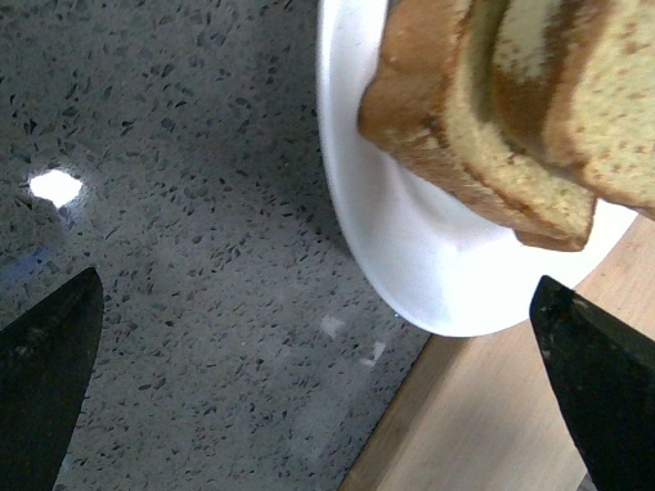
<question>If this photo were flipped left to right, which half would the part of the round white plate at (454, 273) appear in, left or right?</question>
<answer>left</answer>
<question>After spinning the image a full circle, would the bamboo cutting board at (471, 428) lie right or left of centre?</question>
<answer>right</answer>
